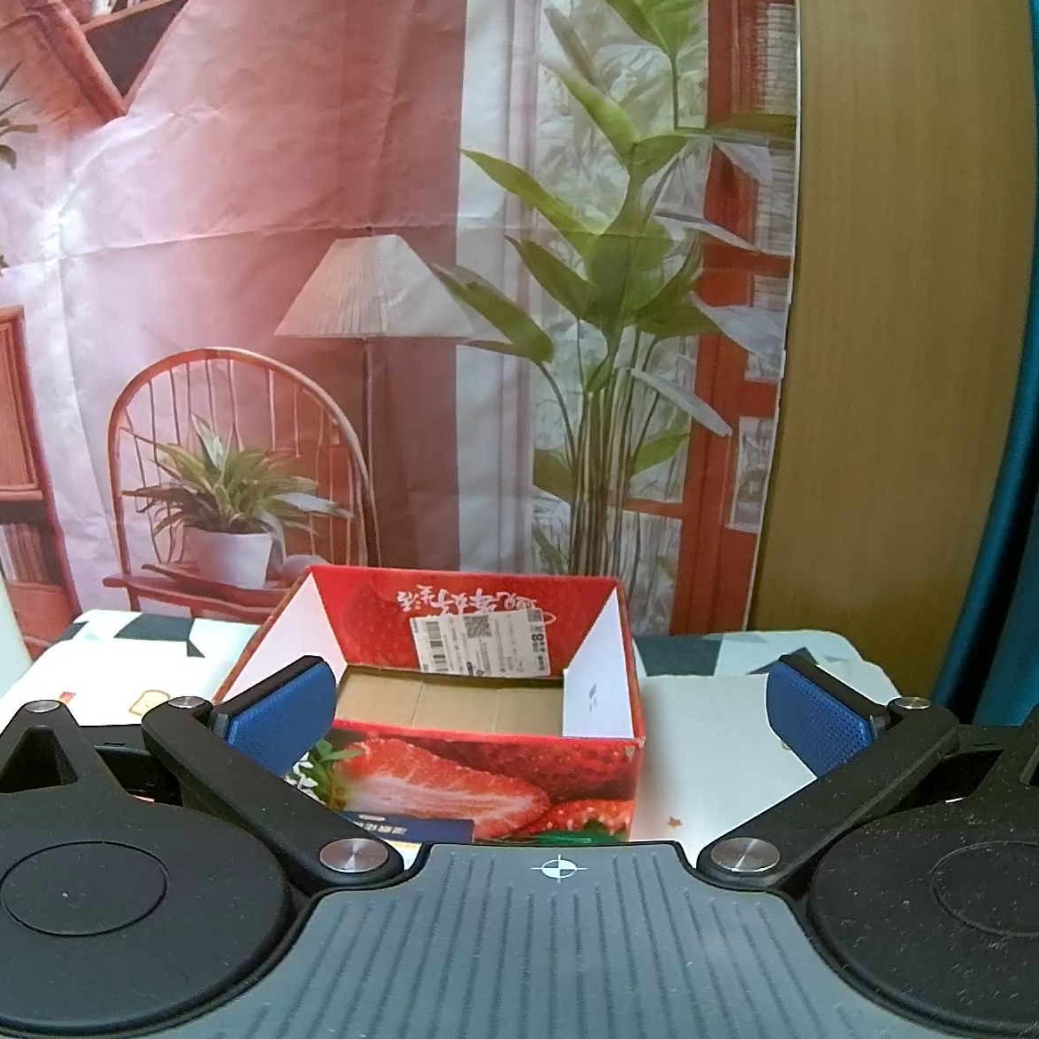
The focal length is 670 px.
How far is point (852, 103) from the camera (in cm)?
62.5
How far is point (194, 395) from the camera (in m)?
0.785
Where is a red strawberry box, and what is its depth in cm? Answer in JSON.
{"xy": [491, 703], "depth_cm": 64.0}
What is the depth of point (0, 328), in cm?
73.2
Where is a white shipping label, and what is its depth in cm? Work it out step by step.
Position in the image: (505, 643)
Edges: (416, 650), (546, 641)
Size in the image = √((546 − 416)² + (650 − 641)²) = 130 px
Real size ≈ 13.4 cm
Distance = focal length × real size / size in the image = 670 × 13.4 / 130 = 69.1 cm
